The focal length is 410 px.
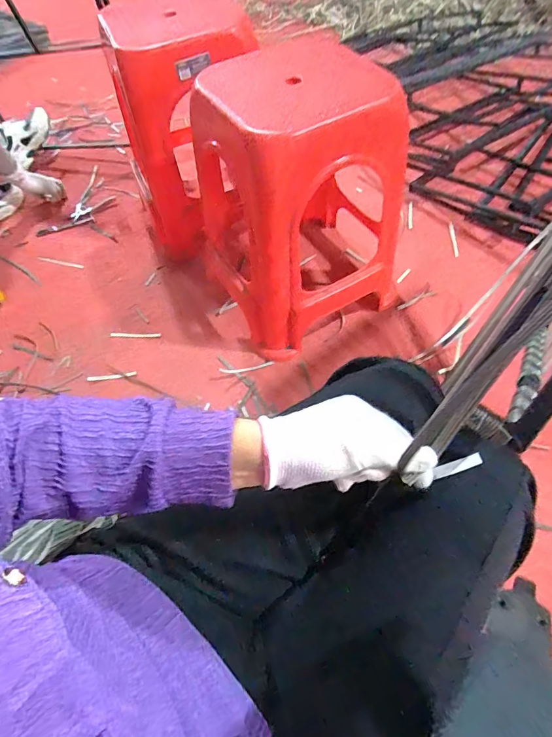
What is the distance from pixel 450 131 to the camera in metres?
1.500

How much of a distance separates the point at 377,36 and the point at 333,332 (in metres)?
1.430

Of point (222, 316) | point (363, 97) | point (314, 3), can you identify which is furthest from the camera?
point (314, 3)

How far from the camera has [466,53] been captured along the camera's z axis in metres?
1.449

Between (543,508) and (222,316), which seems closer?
(543,508)

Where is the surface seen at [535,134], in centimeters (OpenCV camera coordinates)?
(85.4, -76.8, 135.9)

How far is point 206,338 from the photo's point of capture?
1.064 meters

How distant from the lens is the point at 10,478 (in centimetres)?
27.7

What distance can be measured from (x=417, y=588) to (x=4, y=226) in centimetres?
155.0

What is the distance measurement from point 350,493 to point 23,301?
1.213m

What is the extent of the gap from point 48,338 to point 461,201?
1.272m

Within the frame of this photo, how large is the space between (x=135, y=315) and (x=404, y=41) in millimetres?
1579

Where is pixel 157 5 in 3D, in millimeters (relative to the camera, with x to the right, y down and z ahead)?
(-258, -790, 900)

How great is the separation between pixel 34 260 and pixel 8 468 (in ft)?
4.042

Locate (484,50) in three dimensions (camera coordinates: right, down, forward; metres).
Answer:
(0.743, -1.131, 1.470)

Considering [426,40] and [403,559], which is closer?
[403,559]

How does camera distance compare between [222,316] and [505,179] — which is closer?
[222,316]

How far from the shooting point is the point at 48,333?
1.151 m

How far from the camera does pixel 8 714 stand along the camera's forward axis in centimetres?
15.4

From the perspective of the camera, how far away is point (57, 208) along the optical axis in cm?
136.1

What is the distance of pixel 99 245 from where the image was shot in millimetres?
1272

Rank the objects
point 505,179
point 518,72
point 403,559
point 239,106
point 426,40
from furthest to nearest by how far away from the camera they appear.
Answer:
point 426,40
point 518,72
point 505,179
point 239,106
point 403,559

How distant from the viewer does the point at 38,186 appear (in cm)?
132.5
